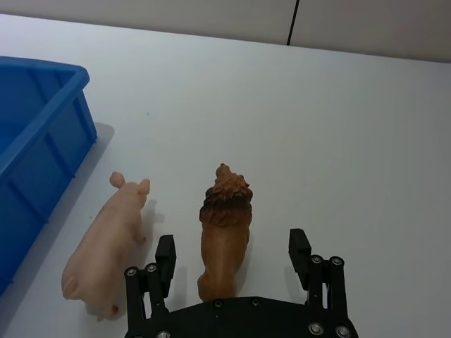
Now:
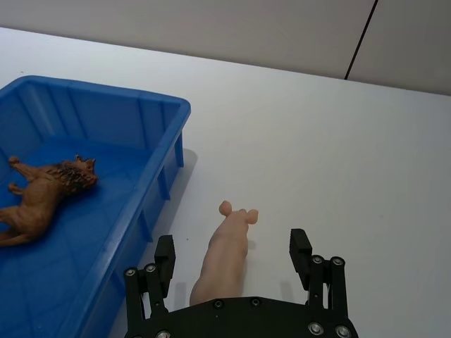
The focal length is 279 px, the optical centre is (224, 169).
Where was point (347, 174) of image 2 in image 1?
[273, 139]
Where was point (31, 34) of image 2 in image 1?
out of view
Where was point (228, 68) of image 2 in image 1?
[162, 39]
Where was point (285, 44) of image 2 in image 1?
[220, 10]
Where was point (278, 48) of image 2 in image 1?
[213, 15]
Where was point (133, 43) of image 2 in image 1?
[59, 16]
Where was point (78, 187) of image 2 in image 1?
out of view
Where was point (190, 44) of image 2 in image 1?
[121, 14]
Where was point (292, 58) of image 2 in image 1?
[229, 25]
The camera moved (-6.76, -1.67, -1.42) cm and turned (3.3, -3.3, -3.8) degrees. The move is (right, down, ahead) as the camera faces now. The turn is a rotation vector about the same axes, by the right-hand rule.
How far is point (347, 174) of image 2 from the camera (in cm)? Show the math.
Same point in image 1: (273, 139)
Lens distortion: small
With the camera's turn undone = (273, 139) rotated by (-3.3, 3.3, 3.8) degrees = (291, 159)
Shift in x = 291 - 347 = -56 px
Pixels from centre = 291 - 224 = 67 px
Depth = (focal length * move right - pixels from centre * move ahead) / shift = (279 * (-6.76) - 67 * (-1.42)) / (-56) = (-1886.04 - (-95.14)) / (-56) = -1790.9 / (-56) = 32.0 cm
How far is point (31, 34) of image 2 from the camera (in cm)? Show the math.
Same point in image 1: out of view, so can't triangulate
Depth by eye ~ 51.5 cm
